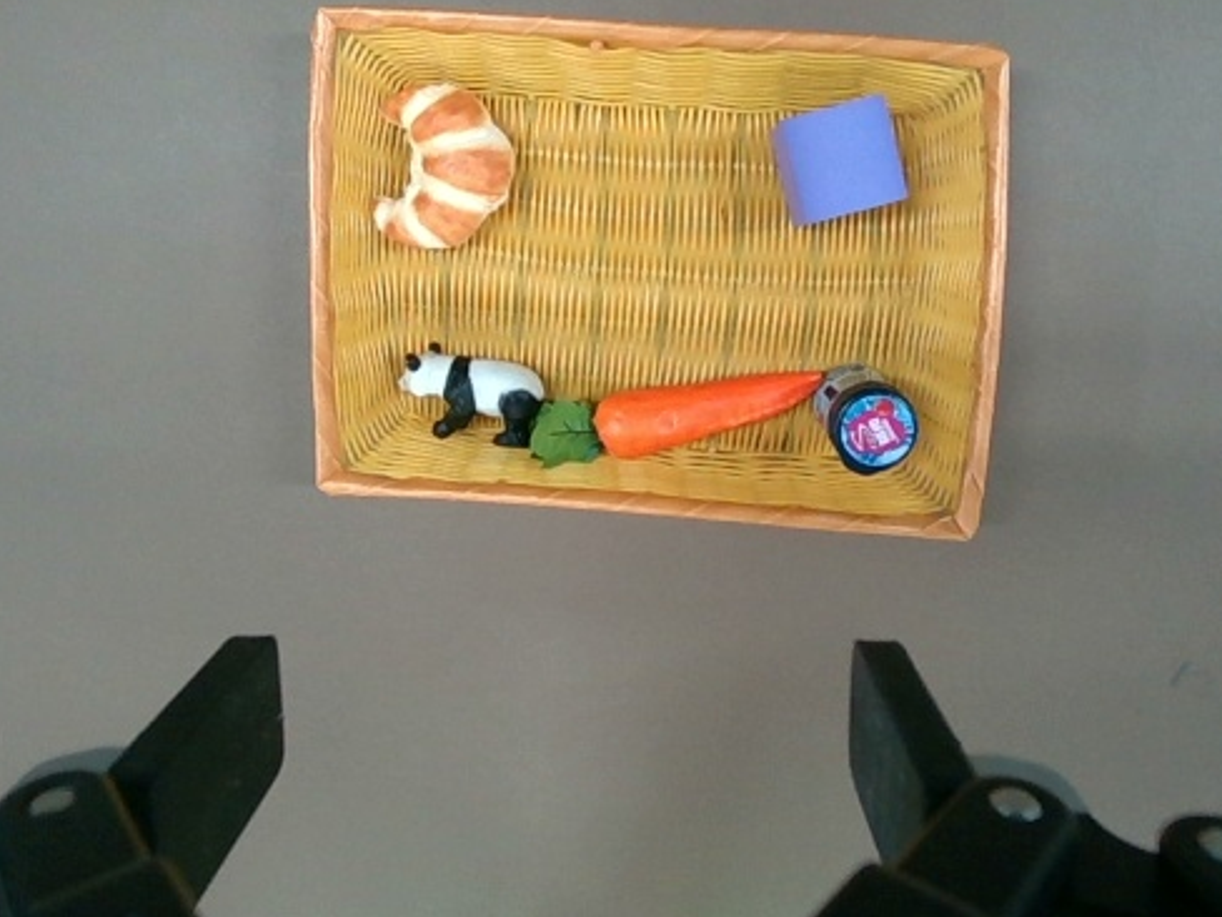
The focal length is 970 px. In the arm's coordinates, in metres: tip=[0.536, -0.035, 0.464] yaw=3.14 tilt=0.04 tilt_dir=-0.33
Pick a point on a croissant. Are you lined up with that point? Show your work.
Croissant: at (449, 169)
Going straight down, the gripper lands at: (640, 375)
Offset right in the image ~ -0.107 m
Offset up in the image ~ 0.128 m
Image right, in the arm's axes = (cos(yaw), sin(yaw)) = (cos(3.14), sin(3.14)) = (-1.000, 0.002)
Image up, in the arm's axes = (-sin(yaw), cos(yaw)) = (-0.002, -1.000)
Move = offset right * image right + offset up * image up = -0.107 * (-1.000, 0.002) + 0.128 * (-0.002, -1.000) = (0.107, -0.128) m
Goal = tip + move = (0.536, -0.035) + (0.107, -0.128) = (0.643, -0.163) m
Distance to move = sqrt(0.107**2 + (-0.128)**2) = 0.167 m
Lined up (within 0.02 m)? 0.167 >= 0.02, so no
